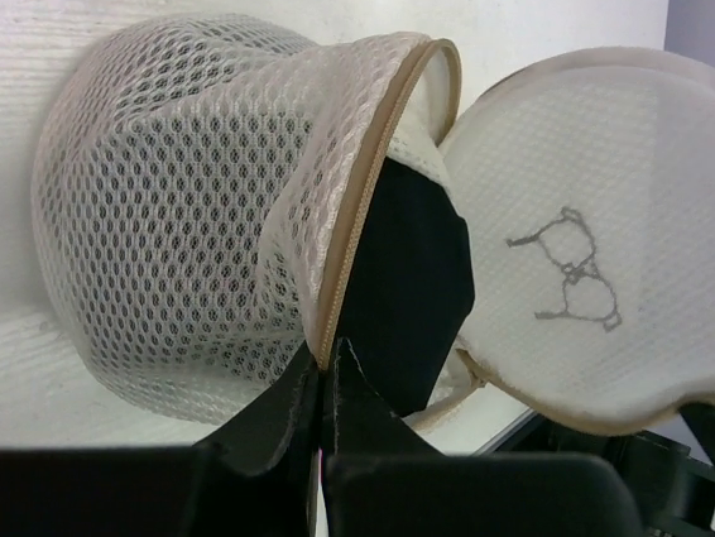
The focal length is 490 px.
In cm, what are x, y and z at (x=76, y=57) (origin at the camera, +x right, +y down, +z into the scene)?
(-11.0, -8.3, 19.1)

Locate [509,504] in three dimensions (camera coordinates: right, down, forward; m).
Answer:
(0.010, 0.015, 0.032)

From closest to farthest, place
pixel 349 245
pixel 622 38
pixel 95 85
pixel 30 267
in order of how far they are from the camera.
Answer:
1. pixel 349 245
2. pixel 95 85
3. pixel 30 267
4. pixel 622 38

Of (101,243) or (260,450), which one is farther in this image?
(101,243)

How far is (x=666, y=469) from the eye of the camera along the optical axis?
41.8 centimetres

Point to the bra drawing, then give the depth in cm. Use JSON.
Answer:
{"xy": [569, 273], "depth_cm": 19.2}

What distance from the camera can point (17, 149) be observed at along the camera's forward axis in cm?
18.5

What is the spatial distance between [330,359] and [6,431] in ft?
0.537

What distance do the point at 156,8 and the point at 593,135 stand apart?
184 mm

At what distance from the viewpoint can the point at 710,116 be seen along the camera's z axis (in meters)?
0.156

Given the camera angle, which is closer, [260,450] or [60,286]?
[260,450]

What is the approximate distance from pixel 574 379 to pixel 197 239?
0.159m

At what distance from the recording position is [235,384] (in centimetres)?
16.0

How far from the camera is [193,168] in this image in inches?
5.59

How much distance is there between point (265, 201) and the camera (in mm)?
136

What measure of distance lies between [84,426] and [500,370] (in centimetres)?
18.6

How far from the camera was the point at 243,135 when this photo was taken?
136 mm

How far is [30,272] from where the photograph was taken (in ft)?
0.640
